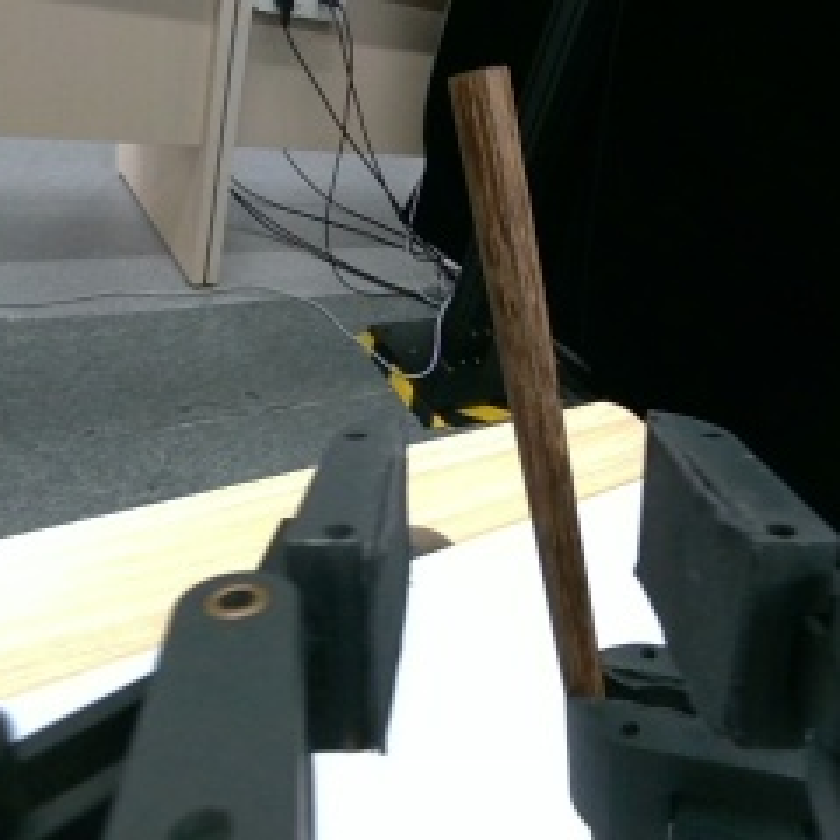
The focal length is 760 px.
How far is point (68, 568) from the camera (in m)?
0.360
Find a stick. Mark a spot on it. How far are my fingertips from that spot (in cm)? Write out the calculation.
Where the fingertips would meet: pixel (531, 470), depth ≈ 11.4 cm
Stick: pixel (516, 299), depth ≈ 9.7 cm
Ahead = object depth - fingertip depth = 9.7 - 11.4 = -1.7 cm
Right of the fingertips ≈ -0.3 cm
Down from the fingertips ≈ -2.3 cm
Straight-line distance = sqrt(ahead^2 + right^2 + down^2) = sqrt((-1.7)^2 + (-0.3)^2 + (-2.3)^2) = 2.9 cm
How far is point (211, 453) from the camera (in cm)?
134.7
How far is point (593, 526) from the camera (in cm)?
46.1
